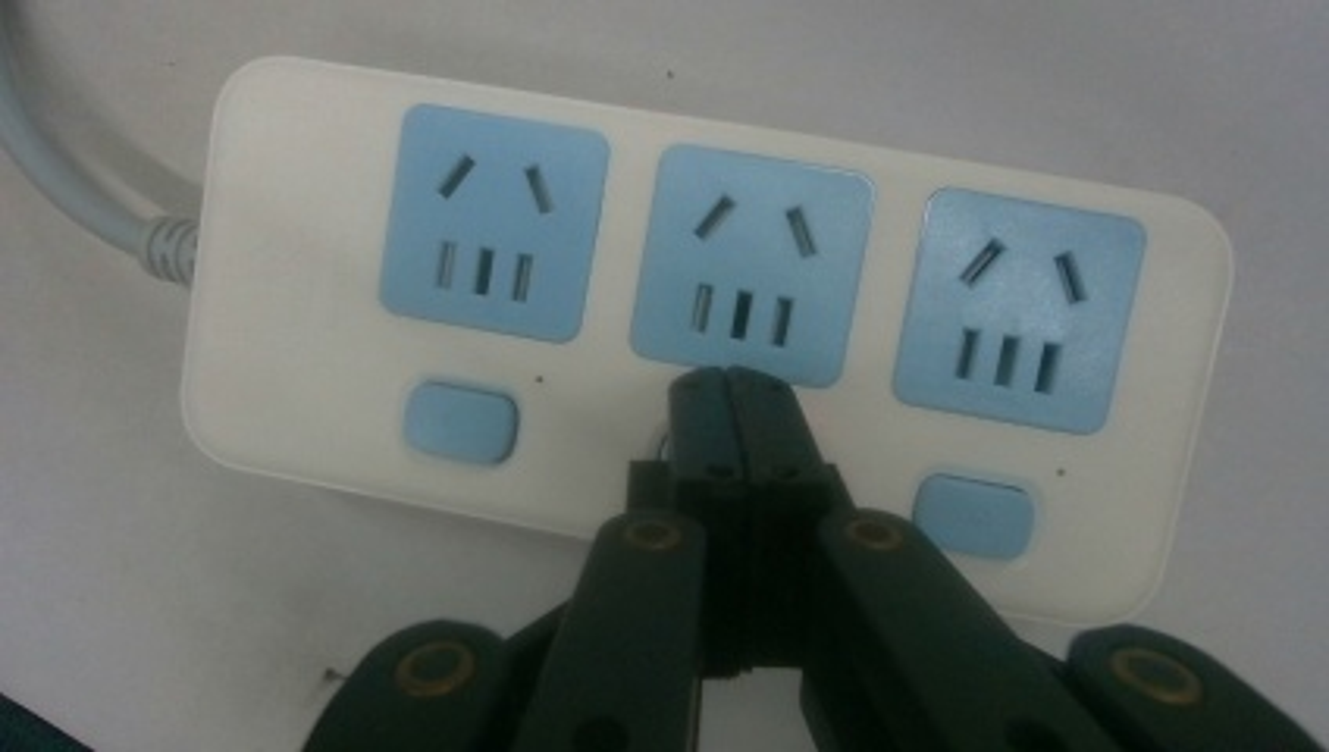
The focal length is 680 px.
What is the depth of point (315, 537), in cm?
14.4
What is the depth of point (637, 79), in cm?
13.5
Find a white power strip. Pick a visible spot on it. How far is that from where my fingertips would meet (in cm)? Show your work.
Where the fingertips would meet: at (717, 415), depth ≈ 11.2 cm
White power strip: at (296, 424), depth ≈ 11.2 cm
Forward = object depth − fingertip depth = 11.2 − 11.2 = 0.0 cm
Right of the fingertips ≈ -7.0 cm
Down from the fingertips ≈ 0.2 cm
Straight-line distance = √(forward² + right² + down²) = √(0.0² + (-7.0)² + 0.2²) = 7.0 cm
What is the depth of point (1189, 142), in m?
0.129
